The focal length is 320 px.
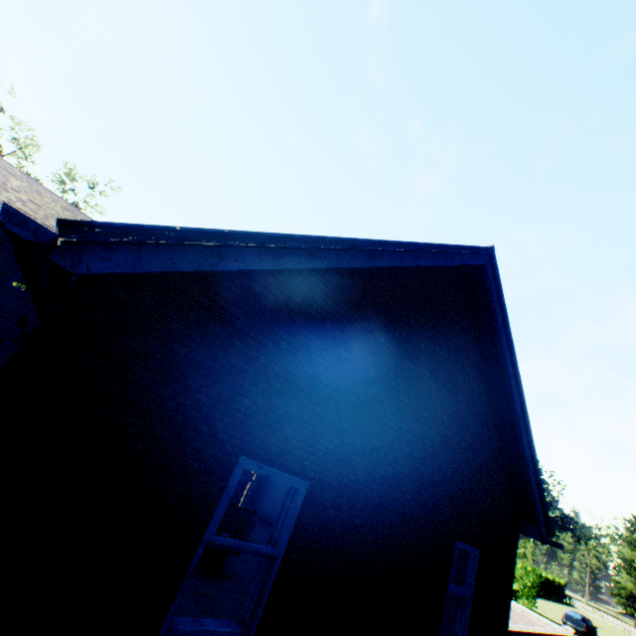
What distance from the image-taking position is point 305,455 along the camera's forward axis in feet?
12.6

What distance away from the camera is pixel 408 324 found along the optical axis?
5.41 metres

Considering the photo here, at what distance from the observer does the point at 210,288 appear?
3232 millimetres

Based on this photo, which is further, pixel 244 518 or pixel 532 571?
pixel 532 571

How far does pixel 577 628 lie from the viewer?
92.9ft

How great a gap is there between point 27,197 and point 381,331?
77.5 feet

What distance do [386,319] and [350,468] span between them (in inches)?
87.9

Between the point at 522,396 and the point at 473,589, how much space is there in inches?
153

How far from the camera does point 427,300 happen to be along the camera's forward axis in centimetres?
585

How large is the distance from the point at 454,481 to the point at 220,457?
4.85m

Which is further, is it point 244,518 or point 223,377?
point 244,518

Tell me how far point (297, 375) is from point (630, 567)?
112 metres

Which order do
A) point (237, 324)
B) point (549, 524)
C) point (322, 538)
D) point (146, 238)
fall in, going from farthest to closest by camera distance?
point (549, 524) → point (322, 538) → point (237, 324) → point (146, 238)

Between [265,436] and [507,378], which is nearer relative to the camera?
[265,436]

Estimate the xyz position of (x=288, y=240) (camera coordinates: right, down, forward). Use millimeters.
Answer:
(-291, -764, 3156)

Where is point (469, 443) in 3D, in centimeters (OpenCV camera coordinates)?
(309, 256, 648)

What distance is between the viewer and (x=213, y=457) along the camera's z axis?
10.3 feet

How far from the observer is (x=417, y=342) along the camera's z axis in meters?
5.55

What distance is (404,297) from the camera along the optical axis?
5.40 metres

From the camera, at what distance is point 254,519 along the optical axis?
9.07 m

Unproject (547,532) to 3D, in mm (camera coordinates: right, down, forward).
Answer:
(5363, 5014, 7445)

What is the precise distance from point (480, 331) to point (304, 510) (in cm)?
539

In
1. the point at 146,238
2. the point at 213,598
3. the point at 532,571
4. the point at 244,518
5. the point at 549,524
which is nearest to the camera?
the point at 146,238
